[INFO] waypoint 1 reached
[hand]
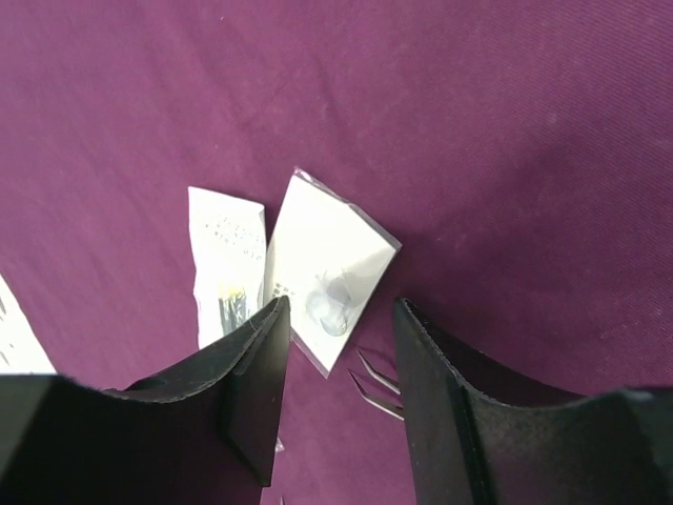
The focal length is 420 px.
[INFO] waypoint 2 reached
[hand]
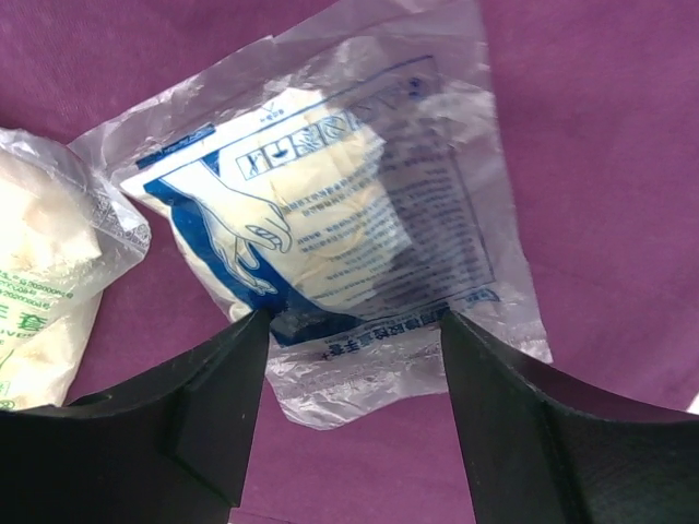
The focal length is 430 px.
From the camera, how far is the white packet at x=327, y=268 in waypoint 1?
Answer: 6.1 inches
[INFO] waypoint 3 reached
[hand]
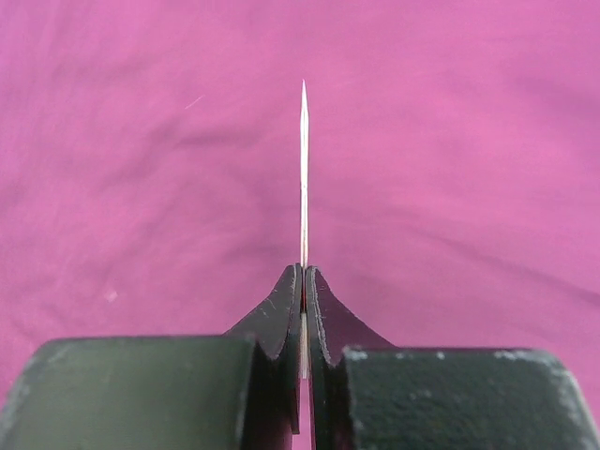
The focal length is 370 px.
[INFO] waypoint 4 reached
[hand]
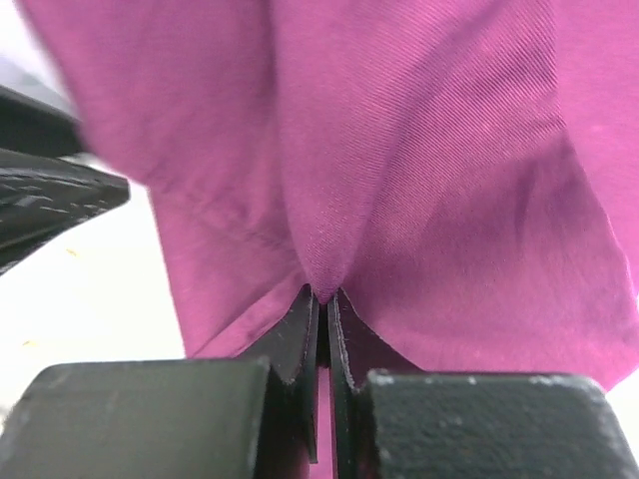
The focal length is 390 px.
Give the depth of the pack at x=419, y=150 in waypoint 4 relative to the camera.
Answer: 4.7 inches
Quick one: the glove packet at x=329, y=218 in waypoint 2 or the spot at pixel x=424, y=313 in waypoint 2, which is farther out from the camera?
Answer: The spot at pixel x=424, y=313 in waypoint 2
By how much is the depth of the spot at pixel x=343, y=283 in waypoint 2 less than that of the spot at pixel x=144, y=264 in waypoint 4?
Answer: 3.1 inches
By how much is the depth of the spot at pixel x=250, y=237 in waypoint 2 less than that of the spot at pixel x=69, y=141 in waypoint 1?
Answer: 4.4 inches
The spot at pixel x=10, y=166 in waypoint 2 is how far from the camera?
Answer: 4.3 inches
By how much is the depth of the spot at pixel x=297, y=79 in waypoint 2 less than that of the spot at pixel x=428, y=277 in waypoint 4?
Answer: 1.7 inches
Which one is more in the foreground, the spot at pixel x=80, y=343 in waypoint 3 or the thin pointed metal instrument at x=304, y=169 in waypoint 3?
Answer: The spot at pixel x=80, y=343 in waypoint 3
